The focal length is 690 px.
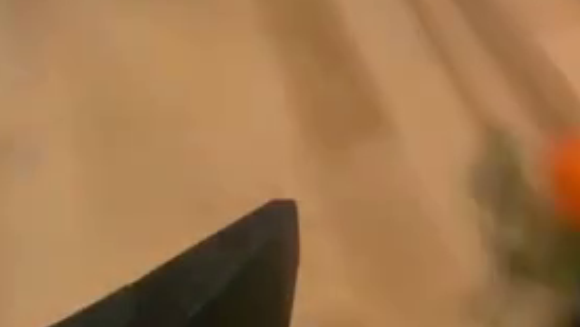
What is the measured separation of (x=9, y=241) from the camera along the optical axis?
0.306 m

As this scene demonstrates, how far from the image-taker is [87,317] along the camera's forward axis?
7.2 centimetres

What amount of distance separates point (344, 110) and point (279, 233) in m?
0.235

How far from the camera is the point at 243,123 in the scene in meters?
0.329

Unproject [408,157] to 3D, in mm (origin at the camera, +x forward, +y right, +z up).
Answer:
(301, 53, 3)

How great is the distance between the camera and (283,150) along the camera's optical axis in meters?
0.315

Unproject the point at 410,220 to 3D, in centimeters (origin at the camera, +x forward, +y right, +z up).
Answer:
(28.2, 5.0, -2.4)

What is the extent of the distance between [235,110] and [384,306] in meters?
0.125

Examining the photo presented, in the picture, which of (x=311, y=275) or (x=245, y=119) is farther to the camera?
(x=245, y=119)

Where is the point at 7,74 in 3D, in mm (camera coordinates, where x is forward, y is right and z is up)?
(373, -139, 46)

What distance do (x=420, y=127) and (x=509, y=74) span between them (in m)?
0.056

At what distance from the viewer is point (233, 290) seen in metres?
0.079

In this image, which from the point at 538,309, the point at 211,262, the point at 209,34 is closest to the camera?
the point at 211,262

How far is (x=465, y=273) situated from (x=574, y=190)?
5.4 cm

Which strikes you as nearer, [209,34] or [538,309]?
[538,309]

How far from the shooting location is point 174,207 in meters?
0.304

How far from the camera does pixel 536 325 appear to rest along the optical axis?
0.243 metres

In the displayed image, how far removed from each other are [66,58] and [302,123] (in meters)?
0.135

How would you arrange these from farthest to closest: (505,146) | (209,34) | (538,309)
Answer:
(209,34) → (505,146) → (538,309)

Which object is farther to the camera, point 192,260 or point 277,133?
point 277,133

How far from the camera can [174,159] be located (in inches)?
12.64

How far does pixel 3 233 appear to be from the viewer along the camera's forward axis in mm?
310

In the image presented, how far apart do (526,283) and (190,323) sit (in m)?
0.212
